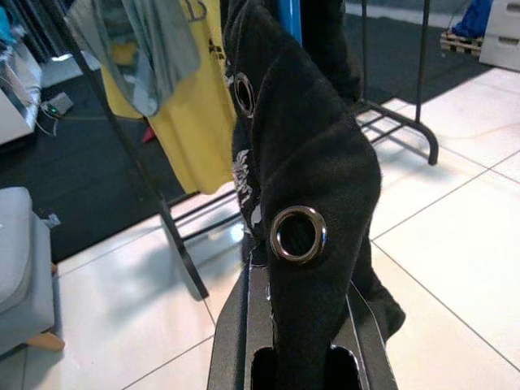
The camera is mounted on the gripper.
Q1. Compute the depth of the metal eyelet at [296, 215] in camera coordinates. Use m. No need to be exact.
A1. The depth is 0.06 m.

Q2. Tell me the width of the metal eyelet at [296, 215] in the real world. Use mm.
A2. I'd say 11 mm.

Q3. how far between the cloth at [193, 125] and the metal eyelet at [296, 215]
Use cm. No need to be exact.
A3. Straight line: 77 cm.

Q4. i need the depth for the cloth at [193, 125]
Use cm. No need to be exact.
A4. I'd say 80 cm.

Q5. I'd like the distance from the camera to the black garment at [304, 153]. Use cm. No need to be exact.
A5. About 7 cm from the camera.

